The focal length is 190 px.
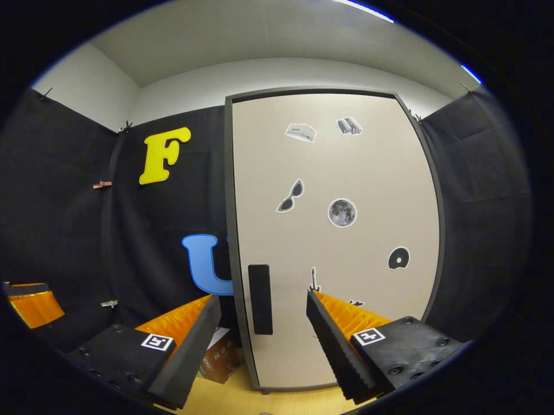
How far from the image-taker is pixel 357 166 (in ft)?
0.900

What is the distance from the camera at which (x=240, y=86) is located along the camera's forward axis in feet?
3.229

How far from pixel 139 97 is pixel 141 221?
1193 mm

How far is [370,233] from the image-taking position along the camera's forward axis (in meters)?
0.259

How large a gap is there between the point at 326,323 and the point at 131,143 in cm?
123.2

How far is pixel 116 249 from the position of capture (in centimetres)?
66.9

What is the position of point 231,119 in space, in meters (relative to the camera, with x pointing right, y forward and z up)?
(-0.085, 0.316, 0.197)

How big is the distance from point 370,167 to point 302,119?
0.152m

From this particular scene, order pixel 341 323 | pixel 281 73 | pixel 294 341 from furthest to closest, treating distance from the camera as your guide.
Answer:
pixel 281 73
pixel 294 341
pixel 341 323

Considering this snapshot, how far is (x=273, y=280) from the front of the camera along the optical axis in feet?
0.883

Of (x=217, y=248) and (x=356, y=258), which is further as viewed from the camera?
(x=217, y=248)

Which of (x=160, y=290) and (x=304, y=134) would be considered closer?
(x=304, y=134)

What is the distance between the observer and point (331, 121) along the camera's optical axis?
290mm

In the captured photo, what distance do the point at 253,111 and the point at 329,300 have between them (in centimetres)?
35.8

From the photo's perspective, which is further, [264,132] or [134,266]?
[134,266]

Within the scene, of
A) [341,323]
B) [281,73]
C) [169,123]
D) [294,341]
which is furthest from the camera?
[281,73]

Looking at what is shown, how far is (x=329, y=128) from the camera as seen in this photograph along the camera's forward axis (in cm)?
28.9

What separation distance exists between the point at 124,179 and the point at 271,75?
1255 millimetres

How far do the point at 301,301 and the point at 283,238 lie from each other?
12.2 centimetres

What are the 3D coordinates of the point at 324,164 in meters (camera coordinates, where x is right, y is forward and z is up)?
(0.076, 0.282, 0.078)

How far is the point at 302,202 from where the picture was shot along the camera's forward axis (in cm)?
27.9

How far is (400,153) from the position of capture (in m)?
0.264

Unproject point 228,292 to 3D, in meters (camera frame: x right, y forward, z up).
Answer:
(-0.173, 0.606, -0.362)
